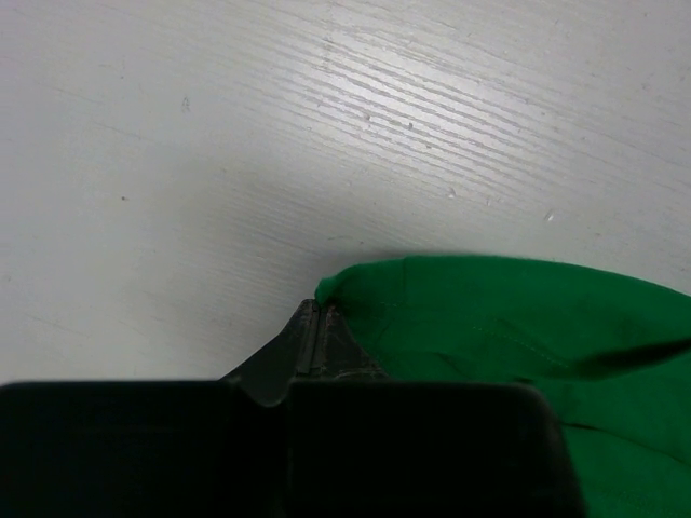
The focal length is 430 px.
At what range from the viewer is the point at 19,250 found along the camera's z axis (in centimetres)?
20.3

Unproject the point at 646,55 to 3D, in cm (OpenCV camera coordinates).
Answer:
(12.6, -8.5, 17.1)

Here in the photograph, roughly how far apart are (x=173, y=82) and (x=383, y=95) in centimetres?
9.1

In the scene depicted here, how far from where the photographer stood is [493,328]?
0.611ft

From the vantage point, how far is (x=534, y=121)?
0.179 meters

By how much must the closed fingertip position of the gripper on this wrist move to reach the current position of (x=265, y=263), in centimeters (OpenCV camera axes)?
(-2.8, -1.6, 4.9)

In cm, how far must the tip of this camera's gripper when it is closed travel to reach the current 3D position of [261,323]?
6.4

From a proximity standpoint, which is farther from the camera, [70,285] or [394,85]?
[70,285]

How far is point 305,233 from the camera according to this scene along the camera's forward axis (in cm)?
19.4

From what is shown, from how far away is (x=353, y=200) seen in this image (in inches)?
7.46

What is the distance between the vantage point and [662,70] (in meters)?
0.172

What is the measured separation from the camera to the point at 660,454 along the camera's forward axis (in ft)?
0.645

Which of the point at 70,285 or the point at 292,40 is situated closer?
the point at 292,40

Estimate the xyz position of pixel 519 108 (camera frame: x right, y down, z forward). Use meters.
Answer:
(0.077, -0.065, 0.178)

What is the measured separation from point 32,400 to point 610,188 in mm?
212

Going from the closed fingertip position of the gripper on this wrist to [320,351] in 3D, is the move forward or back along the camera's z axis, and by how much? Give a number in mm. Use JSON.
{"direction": "back", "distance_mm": 53}

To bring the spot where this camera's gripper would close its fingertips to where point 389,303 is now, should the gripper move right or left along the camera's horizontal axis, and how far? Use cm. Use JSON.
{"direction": "right", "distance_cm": 2.8}

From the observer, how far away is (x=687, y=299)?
0.595 ft

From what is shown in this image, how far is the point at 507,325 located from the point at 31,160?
0.749ft

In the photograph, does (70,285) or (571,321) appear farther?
(70,285)

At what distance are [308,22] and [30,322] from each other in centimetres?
19.6

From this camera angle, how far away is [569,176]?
0.183 meters

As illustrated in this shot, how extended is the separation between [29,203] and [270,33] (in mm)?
137

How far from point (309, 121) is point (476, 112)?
2.81 inches

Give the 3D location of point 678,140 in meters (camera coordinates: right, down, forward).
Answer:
(0.145, -0.052, 0.178)
